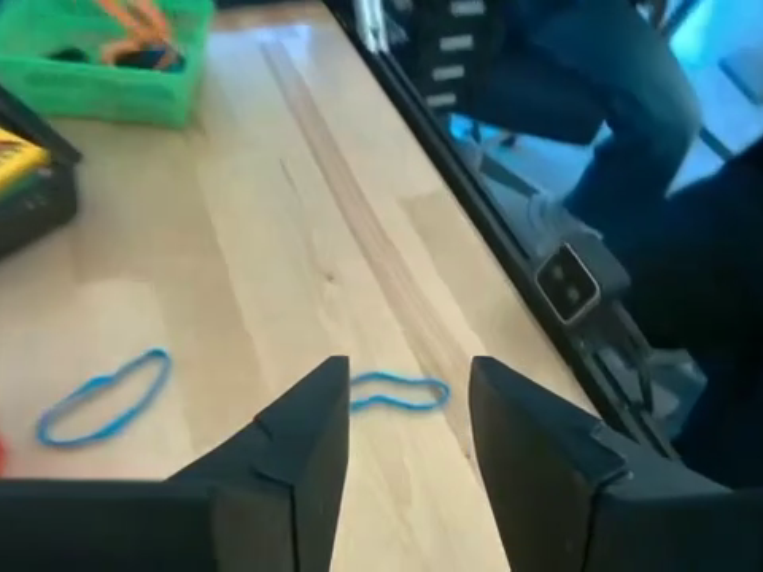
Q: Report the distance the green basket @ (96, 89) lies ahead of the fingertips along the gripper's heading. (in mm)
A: 315 mm.
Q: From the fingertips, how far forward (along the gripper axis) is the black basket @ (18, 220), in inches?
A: 9 in.
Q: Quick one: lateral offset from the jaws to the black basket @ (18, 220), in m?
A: Left: 0.22 m.
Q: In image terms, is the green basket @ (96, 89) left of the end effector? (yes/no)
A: Yes.
